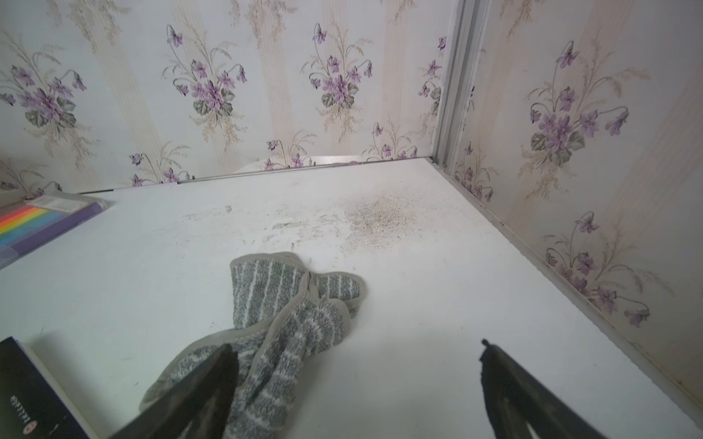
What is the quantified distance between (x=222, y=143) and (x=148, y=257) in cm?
24.7

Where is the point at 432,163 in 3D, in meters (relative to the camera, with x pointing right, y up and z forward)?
(0.175, 0.112, 0.529)

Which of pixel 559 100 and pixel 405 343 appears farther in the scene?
pixel 559 100

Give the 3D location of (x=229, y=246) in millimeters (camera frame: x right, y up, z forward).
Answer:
(-151, -32, 306)

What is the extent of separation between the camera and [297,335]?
6.70 inches

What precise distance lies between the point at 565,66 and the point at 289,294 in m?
0.401

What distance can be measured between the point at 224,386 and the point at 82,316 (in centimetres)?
25.8

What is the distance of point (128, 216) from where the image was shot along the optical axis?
0.360 m

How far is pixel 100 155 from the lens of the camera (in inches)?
16.98

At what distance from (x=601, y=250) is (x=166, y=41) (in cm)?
64.5

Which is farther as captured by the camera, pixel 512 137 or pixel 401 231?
pixel 512 137

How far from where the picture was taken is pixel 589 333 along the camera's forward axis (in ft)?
0.713

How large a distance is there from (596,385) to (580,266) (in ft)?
0.553

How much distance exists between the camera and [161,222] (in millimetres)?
348

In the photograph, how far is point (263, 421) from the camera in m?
0.138

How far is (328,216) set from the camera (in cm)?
35.5

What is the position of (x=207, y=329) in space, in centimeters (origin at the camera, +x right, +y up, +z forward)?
(-13.0, -9.2, 22.1)

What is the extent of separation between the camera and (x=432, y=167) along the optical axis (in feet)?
1.559

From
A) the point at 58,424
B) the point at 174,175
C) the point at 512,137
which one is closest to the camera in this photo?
the point at 58,424

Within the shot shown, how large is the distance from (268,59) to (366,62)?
0.169m

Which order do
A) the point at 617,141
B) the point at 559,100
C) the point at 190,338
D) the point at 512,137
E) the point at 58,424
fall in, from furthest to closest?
the point at 512,137 → the point at 559,100 → the point at 617,141 → the point at 190,338 → the point at 58,424

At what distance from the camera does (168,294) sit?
0.822 ft

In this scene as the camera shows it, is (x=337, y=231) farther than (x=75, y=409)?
Yes
